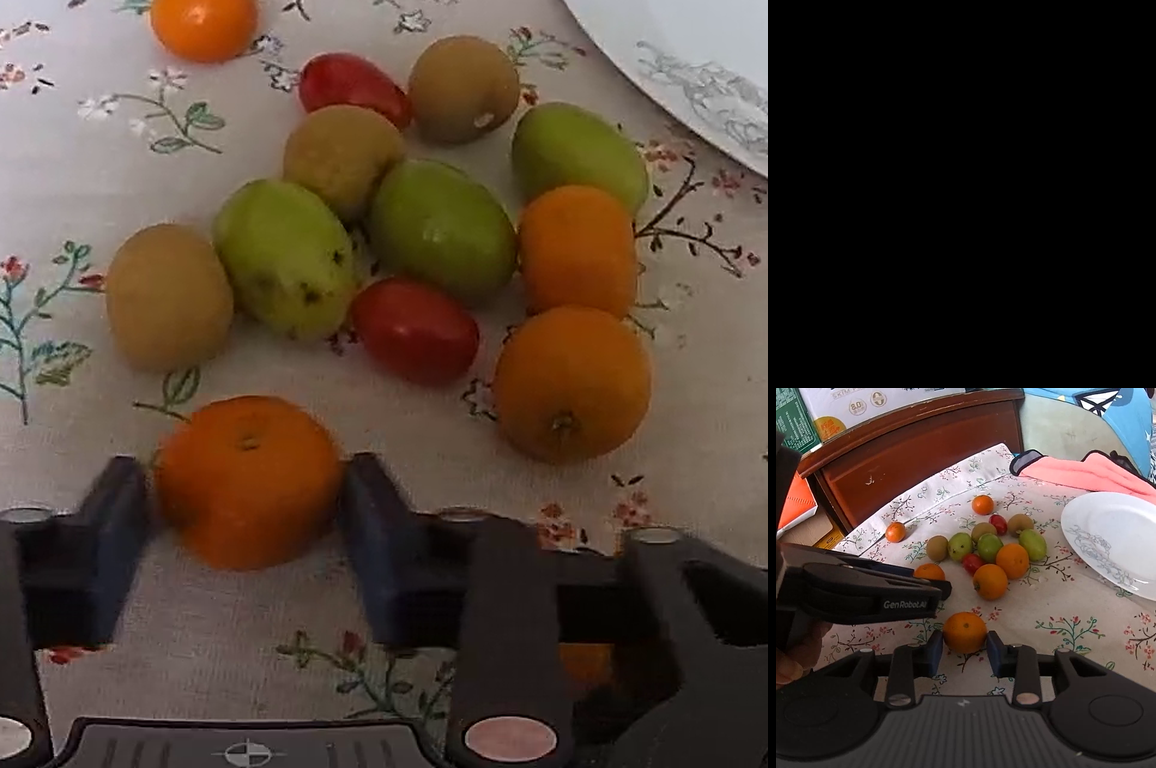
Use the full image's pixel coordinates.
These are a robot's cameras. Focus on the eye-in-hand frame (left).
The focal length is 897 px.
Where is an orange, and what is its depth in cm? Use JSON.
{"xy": [247, 481], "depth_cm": 14.1}
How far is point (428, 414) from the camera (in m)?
0.180
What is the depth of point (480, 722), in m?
0.062
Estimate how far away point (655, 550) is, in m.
0.089
